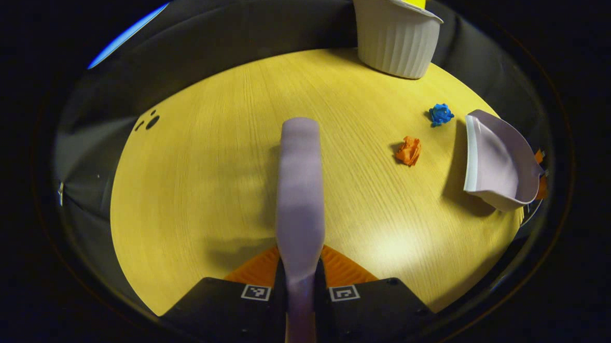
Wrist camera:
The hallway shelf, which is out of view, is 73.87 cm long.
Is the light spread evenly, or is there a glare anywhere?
There is a bright glare on the lower right part of the tabletop.
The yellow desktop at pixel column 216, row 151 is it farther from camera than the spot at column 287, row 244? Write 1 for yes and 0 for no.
1
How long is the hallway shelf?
The hallway shelf is 73.87 cm long.
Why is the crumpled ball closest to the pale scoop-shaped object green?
It isn't green; that crumpled ball is blue.
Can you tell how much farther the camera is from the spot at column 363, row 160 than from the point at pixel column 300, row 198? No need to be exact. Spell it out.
nine centimetres
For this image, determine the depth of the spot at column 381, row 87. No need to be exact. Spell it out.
twenty-seven centimetres
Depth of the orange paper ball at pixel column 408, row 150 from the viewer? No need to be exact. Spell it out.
eighteen centimetres
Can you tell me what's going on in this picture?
A wide-angle view from a gripper shows a pale purple object held over a yellow wooden tabletop, with two small crumpled balls, a pale scoop-shaped object and a white ribbed container nearby.
